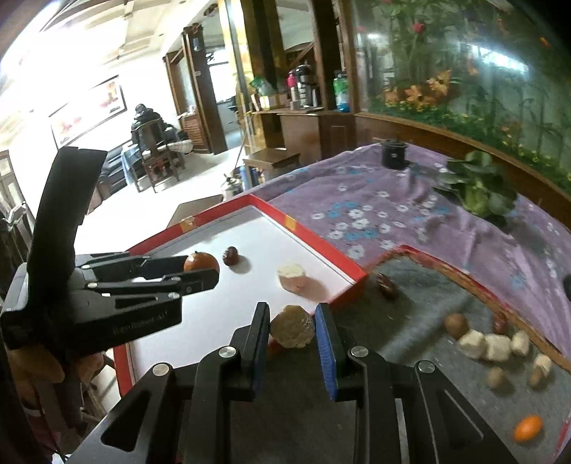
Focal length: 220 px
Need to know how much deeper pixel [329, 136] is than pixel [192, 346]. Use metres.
1.27 m

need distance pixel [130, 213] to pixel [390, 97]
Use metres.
2.96 m

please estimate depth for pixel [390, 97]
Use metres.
1.09 m

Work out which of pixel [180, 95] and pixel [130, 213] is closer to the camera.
pixel [130, 213]

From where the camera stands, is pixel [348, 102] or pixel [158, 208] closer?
pixel [348, 102]

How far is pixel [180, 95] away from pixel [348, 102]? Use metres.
4.02 m

